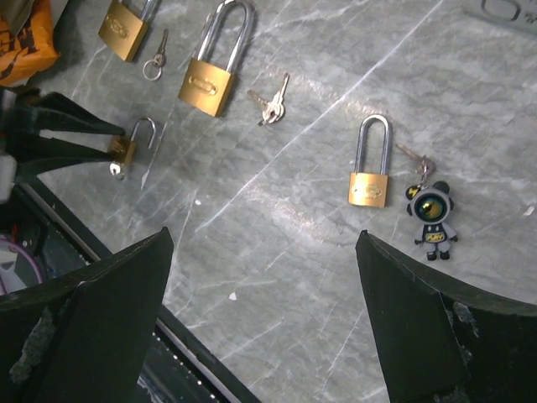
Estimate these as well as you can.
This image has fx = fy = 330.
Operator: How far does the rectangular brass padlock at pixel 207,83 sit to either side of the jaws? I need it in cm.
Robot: Left: 6.3 cm.
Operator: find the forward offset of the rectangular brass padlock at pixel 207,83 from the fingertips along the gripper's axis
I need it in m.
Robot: Approximately 0.218 m.
